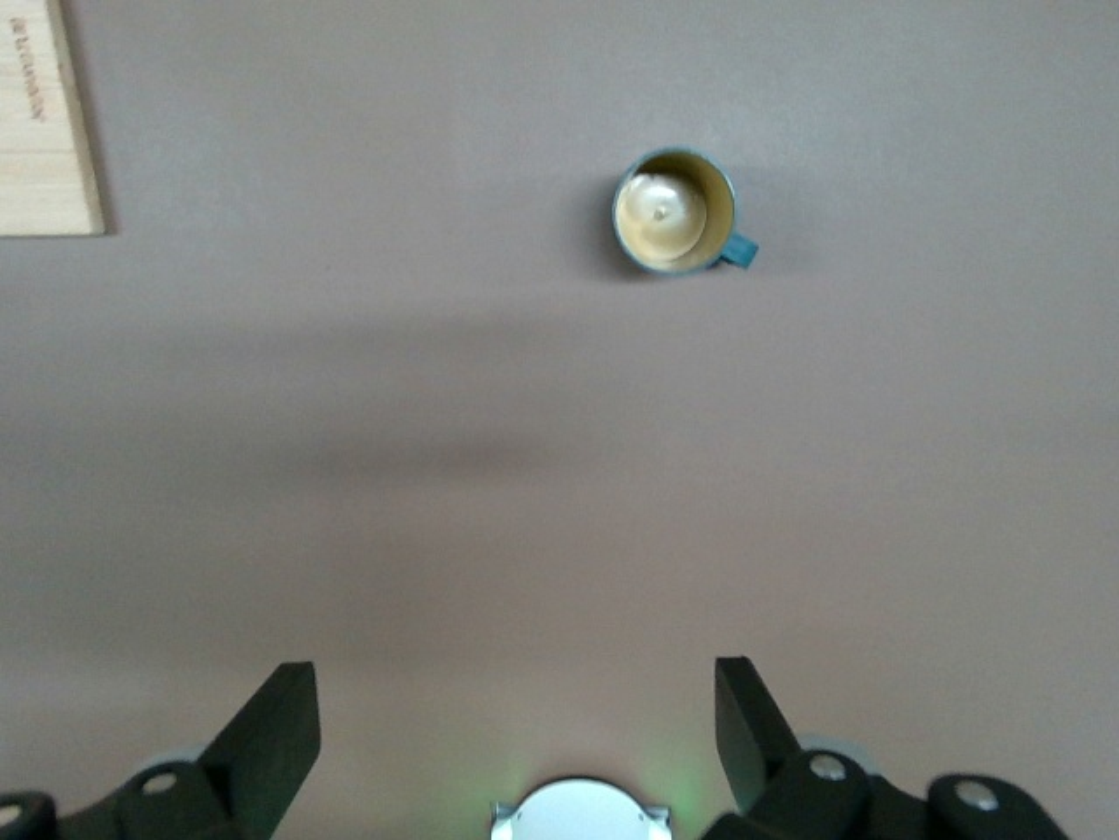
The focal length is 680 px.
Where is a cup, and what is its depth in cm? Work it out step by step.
Pixel: (674, 200)
Edges: (676, 148), (688, 272)
Size in pixels = √((688 - 676)² + (272 - 148)²) = 125 px
Actual size ≈ 9.2 cm
Distance from the camera = focal length × actual size / size in pixels = 680 × 9.2 / 125 = 50.0 cm
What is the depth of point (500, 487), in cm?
60.4
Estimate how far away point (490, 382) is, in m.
0.578
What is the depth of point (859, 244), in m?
0.533
